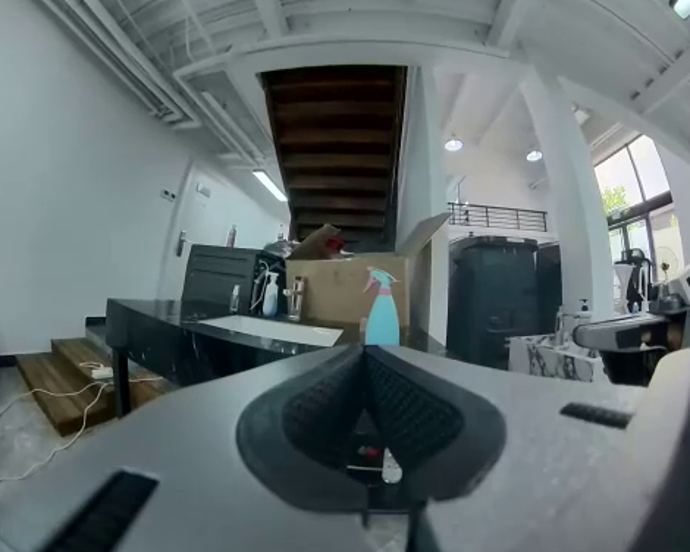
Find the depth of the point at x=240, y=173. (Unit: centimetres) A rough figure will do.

322 centimetres

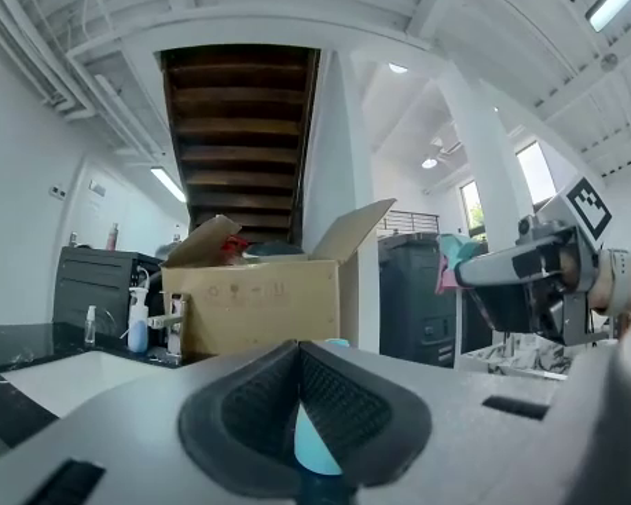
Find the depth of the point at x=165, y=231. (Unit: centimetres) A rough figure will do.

327 centimetres

